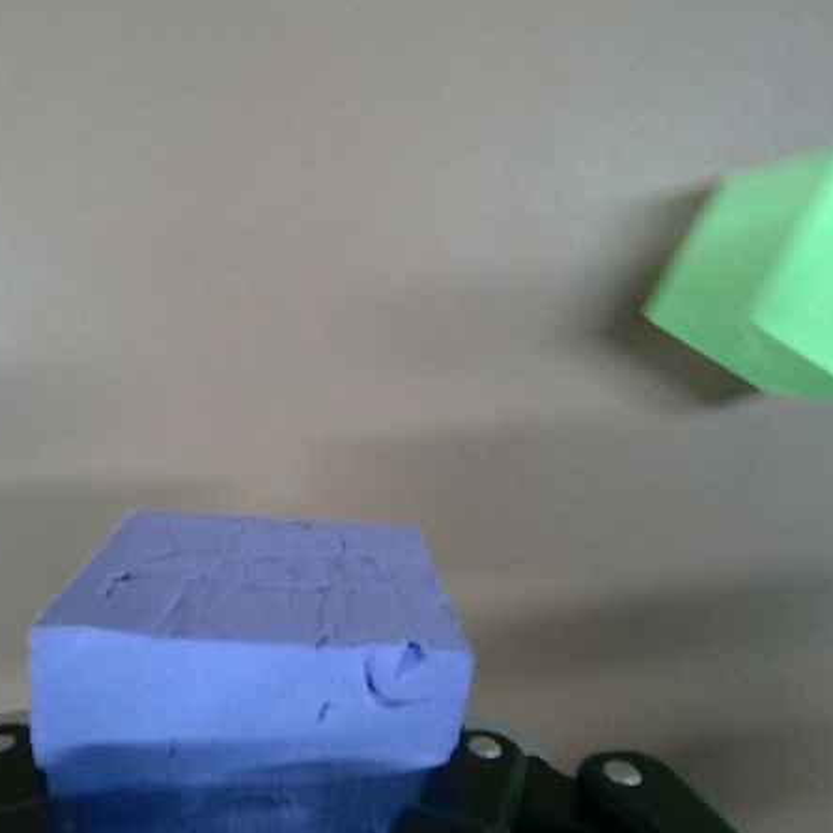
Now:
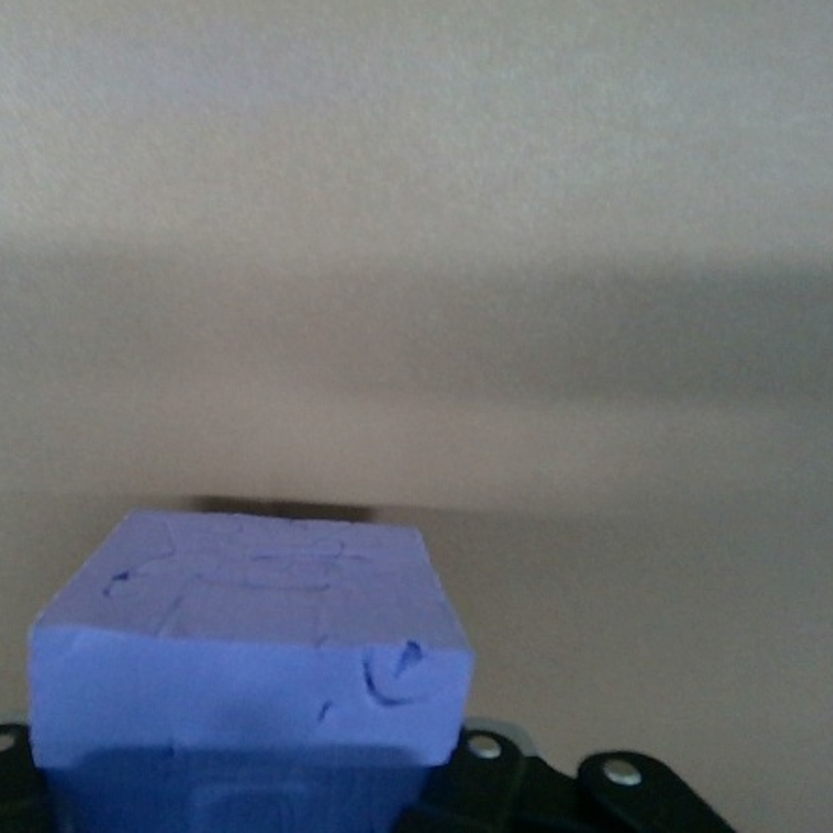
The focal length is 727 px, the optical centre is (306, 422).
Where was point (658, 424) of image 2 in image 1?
[804, 621]
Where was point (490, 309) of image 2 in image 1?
[705, 578]
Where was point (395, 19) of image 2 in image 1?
[641, 452]
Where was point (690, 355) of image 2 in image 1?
[815, 582]
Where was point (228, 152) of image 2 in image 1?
[564, 527]
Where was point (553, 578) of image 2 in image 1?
[760, 714]
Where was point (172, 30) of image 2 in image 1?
[532, 476]
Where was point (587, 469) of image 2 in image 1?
[769, 651]
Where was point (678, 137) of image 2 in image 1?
[790, 479]
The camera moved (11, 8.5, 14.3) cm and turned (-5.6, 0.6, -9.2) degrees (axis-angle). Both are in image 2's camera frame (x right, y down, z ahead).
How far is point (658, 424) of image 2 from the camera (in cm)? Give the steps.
Match in image 1: (804, 621)
Lens distortion: small
Without the rotation = (804, 621) rotated by (5.6, -0.6, 9.2) degrees = (749, 619)
Shift in y = 619 − 424 = 195 px
Pixels from centre = 619 − 422 = 197 px
Depth = (focal length × move down − pixels from centre × move ahead) ÷ shift = (727 × 8.5 − 197 × 14.3) ÷ 195 = (6179.5 − 2817.1) ÷ 195 = 3362.4 ÷ 195 = 17.2 cm
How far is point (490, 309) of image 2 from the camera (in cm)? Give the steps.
Match in image 1: (705, 578)
Lens distortion: small
Without the rotation = (705, 578) rotated by (5.6, -0.6, 9.2) degrees = (664, 564)
Shift in y = 564 − 309 = 255 px
Pixels from centre = 564 − 422 = 142 px
Depth = (focal length × move down − pixels from centre × move ahead) ÷ shift = (727 × 8.5 − 142 × 14.3) ÷ 255 = (6179.5 − 2030.6) ÷ 255 = 4148.9 ÷ 255 = 16.3 cm
